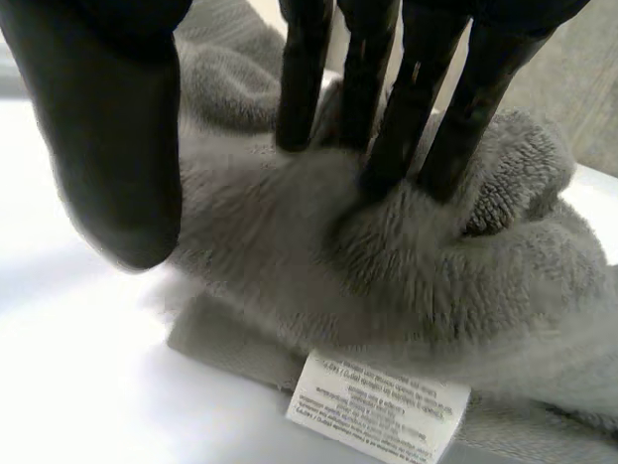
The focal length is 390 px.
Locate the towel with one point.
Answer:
[289,252]

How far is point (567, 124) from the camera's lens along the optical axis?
2.040 ft

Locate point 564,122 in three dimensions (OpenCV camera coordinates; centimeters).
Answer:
(41.0, -17.5, 62.4)

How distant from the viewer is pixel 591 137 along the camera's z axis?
0.604 m

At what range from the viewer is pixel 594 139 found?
60.1 cm

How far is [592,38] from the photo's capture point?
57.8 centimetres

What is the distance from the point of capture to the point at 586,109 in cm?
60.0

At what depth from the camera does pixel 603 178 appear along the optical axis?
22.70 inches

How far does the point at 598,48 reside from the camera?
1.889ft

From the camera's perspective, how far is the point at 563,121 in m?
0.624
